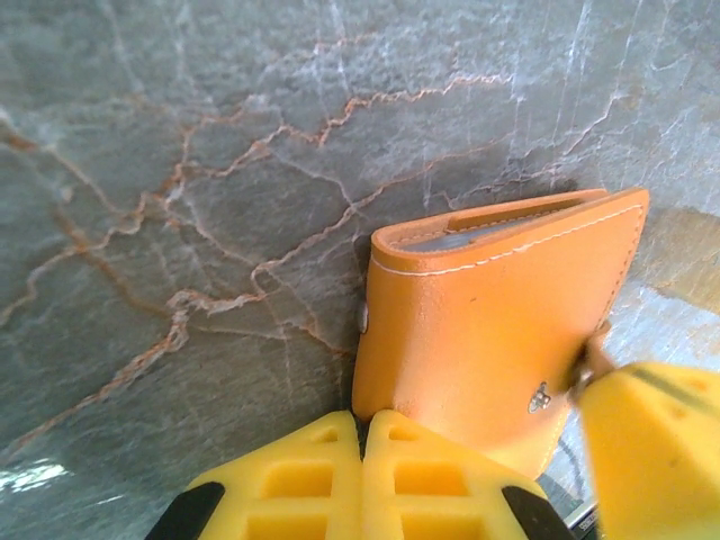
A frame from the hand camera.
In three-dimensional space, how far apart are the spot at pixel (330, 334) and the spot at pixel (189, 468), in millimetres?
Roughly 34 mm in a straight line.
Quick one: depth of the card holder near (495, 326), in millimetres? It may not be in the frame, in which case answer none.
It's about 89 mm away.
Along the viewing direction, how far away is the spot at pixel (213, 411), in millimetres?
I'd estimate 74 mm.
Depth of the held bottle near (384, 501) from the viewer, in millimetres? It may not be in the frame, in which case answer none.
none
